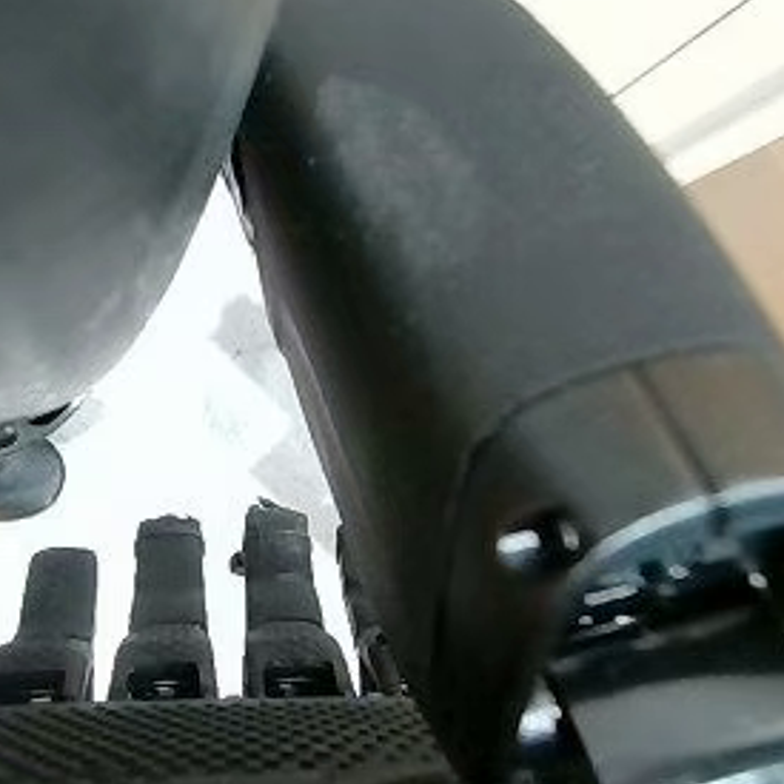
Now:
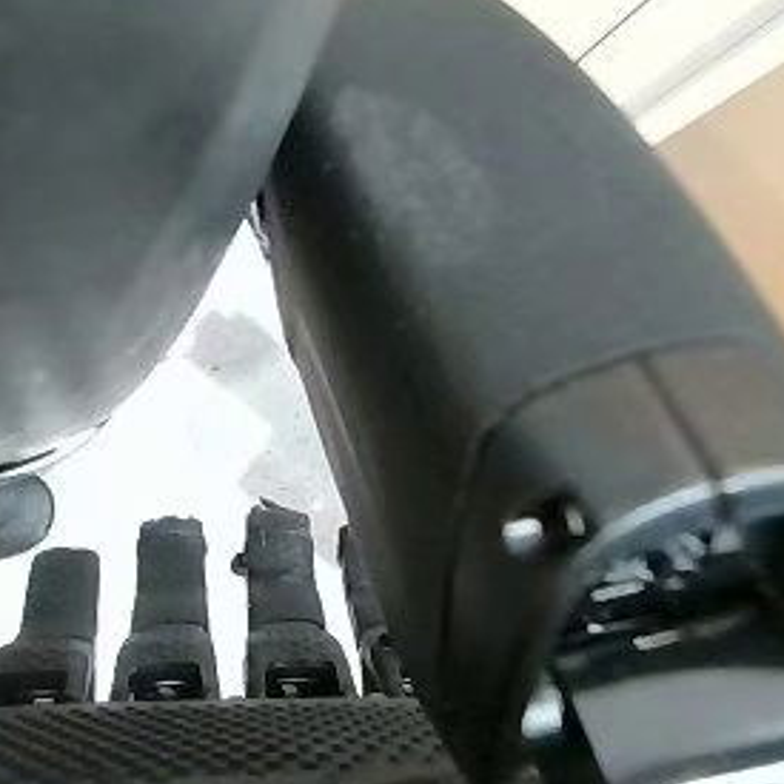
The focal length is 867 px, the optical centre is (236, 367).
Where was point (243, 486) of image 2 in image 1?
[257, 475]
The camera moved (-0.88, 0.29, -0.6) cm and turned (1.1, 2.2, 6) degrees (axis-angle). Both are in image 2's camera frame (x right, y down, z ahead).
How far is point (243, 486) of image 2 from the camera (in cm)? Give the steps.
In image 1: (257, 475)
Lens distortion: small
With the camera's turn undone = (257, 475) rotated by (-1.1, -2.2, -6) degrees = (236, 491)
Parallax in x = 236 - 243 = -7 px, too small to triangulate
Depth: about 72.1 cm
